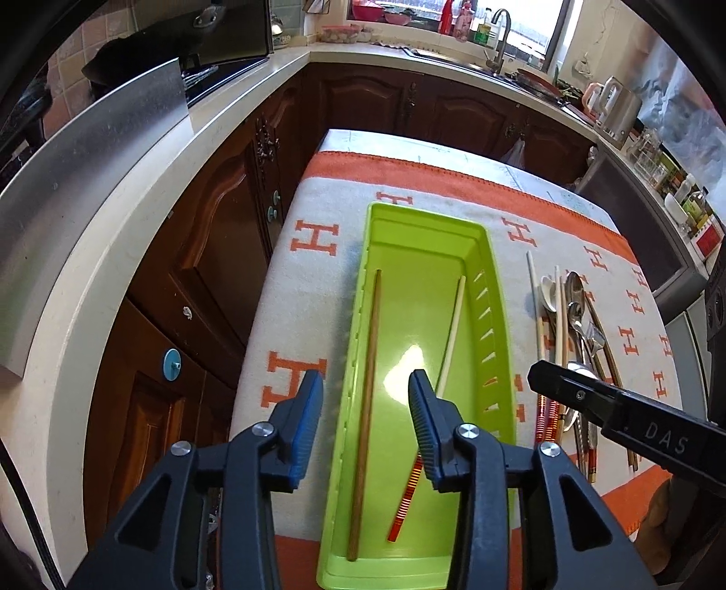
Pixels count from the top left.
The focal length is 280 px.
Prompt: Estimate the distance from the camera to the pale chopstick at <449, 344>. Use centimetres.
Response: 22.7 cm

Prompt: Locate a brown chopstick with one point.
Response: <367, 385>

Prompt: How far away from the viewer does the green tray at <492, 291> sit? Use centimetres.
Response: 21.8 cm

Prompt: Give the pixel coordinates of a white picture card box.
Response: Not found

